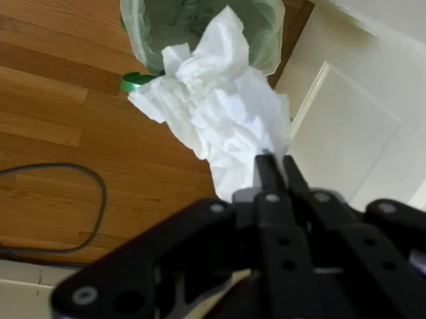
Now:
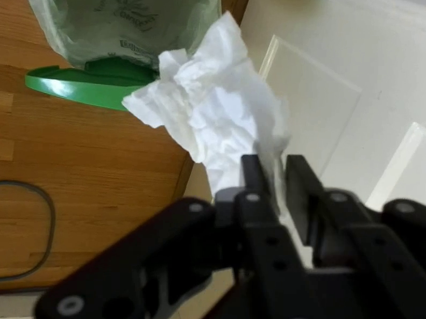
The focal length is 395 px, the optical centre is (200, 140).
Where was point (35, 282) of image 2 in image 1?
[79, 259]
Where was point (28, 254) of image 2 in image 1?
[77, 233]
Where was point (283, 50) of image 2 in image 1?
[332, 75]
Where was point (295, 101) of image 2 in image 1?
[339, 123]
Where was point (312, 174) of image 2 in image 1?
on the gripper
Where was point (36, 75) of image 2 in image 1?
[127, 79]
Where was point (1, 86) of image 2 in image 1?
[79, 81]
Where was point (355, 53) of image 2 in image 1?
[399, 87]
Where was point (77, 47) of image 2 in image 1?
[156, 58]
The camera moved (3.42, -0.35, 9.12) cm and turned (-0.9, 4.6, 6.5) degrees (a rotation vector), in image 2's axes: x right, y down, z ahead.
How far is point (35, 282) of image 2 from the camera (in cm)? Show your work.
In image 1: (79, 259)
Lens distortion: small
With the camera's turn undone = (79, 259) rotated by (0.9, -4.6, -6.5) degrees = (59, 270)
Shift in x = 59 - 35 = 24 px
Pixels from centre = 59 - 200 = -141 px
Depth = (focal length × move right - pixels from centre × move ahead) / shift = (395 × 3.42 - (-141) × 9.12) / 24 = (1350.9 - (-1285.92)) / 24 = 2636.82 / 24 = 109.9 cm
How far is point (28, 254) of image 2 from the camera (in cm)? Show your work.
In image 1: (77, 233)
Lens distortion: small
With the camera's turn undone = (77, 233) rotated by (0.9, -4.6, -6.5) degrees = (53, 244)
Shift in x = 53 - 28 = 25 px
Pixels from centre = 53 - 200 = -147 px
Depth = (focal length × move right - pixels from centre × move ahead) / shift = (395 × 3.42 - (-147) × 9.12) / 25 = (1350.9 - (-1340.64)) / 25 = 2691.54 / 25 = 107.7 cm
